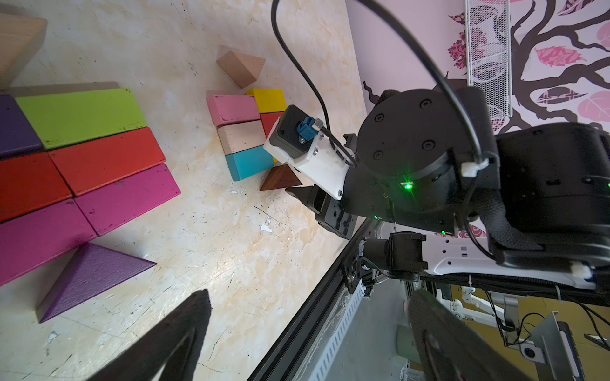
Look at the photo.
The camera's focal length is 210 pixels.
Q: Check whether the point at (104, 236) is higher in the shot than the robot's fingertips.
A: yes
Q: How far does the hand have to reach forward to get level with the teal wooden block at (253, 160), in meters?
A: approx. 0.183 m
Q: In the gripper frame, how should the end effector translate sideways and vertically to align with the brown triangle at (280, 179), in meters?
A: 0.035 m left, then 0.036 m down
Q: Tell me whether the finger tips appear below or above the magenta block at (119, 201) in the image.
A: below
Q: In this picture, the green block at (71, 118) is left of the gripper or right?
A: left
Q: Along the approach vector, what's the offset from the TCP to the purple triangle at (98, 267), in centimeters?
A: approx. 3.4 cm
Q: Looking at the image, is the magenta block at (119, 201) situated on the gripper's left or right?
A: left
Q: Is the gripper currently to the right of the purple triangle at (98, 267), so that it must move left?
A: yes
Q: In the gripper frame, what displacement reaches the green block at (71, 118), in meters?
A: 0.156 m left, then 0.060 m up, then 0.081 m forward
